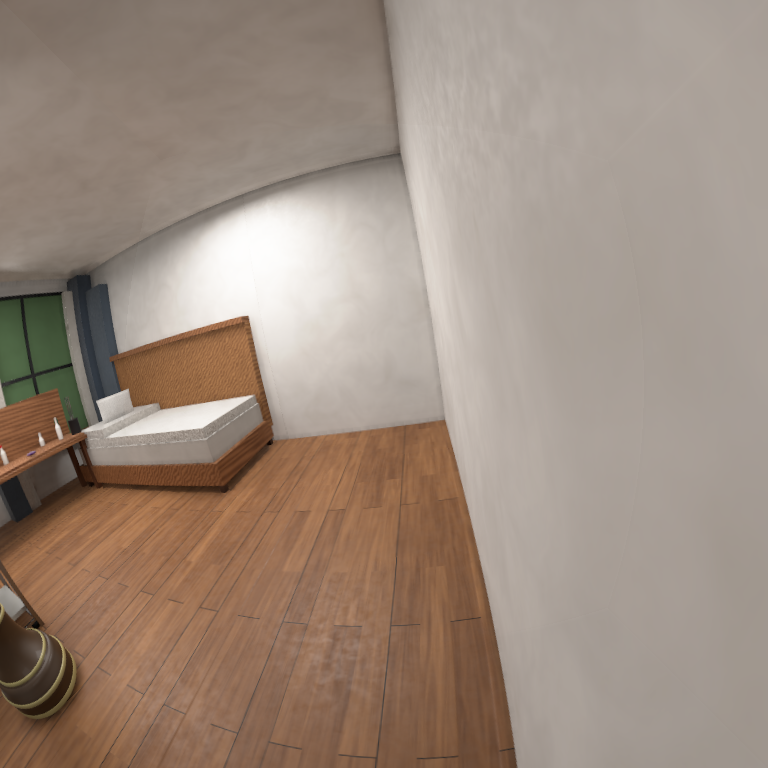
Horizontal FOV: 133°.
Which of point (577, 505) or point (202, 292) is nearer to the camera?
point (577, 505)

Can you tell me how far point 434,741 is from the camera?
61.0cm

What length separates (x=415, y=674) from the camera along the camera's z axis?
2.984 feet

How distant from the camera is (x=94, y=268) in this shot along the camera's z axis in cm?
351.3

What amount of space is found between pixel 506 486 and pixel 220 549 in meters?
1.941

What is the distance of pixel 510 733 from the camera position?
0.575 meters

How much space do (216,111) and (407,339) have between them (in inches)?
108.81

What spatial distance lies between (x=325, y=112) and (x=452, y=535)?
3.132 meters

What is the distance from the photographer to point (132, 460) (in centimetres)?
271.1

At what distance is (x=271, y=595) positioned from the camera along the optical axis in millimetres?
1419

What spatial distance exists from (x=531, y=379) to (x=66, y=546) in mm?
3560

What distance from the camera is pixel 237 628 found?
118.3cm

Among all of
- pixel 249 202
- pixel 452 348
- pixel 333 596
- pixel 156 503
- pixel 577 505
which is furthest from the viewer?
pixel 249 202

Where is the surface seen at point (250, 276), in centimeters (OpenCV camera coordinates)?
(-150.6, -121.3, 339.4)

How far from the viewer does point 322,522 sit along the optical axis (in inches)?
81.31

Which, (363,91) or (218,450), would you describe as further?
(218,450)

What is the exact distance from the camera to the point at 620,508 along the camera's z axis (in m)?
0.246

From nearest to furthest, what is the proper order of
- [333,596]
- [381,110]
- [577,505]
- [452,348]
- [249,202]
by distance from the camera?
[577,505]
[333,596]
[452,348]
[381,110]
[249,202]

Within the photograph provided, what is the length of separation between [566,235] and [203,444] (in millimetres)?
2947

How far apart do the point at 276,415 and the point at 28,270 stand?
412.9cm

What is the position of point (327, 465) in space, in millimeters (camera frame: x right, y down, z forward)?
(-519, 748, 2947)

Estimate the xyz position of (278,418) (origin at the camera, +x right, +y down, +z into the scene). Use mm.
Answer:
(-1247, 408, 3764)

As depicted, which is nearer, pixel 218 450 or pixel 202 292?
pixel 218 450
